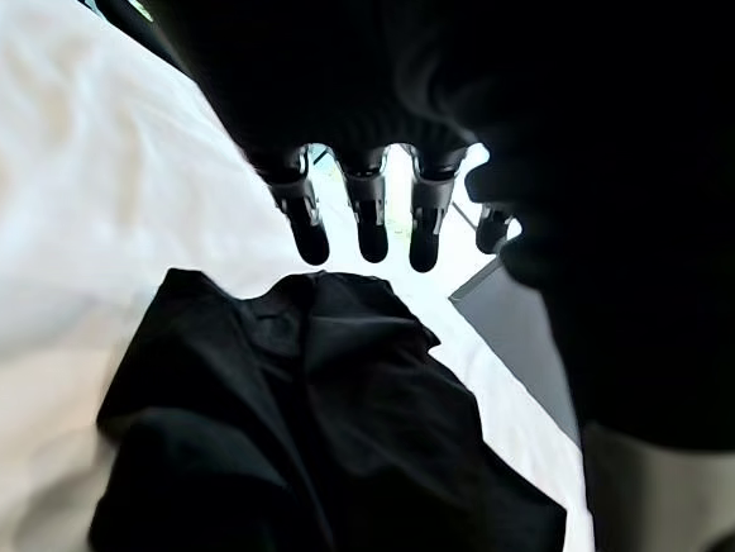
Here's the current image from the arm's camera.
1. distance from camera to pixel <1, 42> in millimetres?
It's roughly 294 mm from the lens.
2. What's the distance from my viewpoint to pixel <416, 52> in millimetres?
Pixel <416, 52> sits about 64 mm away.
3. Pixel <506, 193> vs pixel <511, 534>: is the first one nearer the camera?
Yes.
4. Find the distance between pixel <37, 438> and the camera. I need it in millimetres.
Roughly 132 mm from the viewpoint.
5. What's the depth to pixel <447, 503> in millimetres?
Pixel <447, 503> sits about 166 mm away.
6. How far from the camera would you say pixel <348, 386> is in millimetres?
The depth is 196 mm.
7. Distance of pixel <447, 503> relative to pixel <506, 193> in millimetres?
roughly 154 mm
